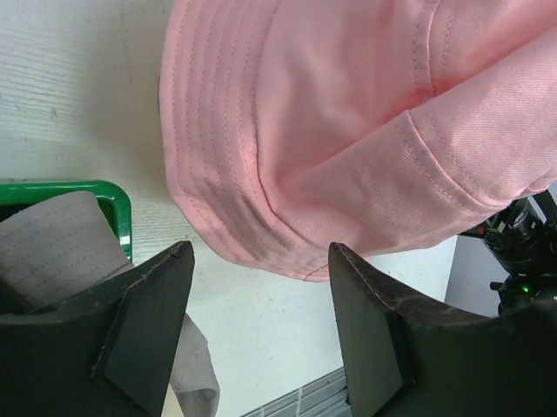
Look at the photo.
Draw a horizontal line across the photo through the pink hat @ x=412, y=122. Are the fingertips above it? No.
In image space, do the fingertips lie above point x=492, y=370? Yes.
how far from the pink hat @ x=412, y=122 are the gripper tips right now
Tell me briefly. Distance from the fingertips to the pink hat @ x=412, y=122: 8.2 cm.
